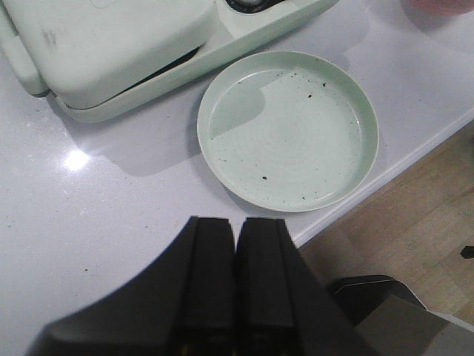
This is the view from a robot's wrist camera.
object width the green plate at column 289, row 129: 18 cm
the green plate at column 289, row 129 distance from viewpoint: 39 cm
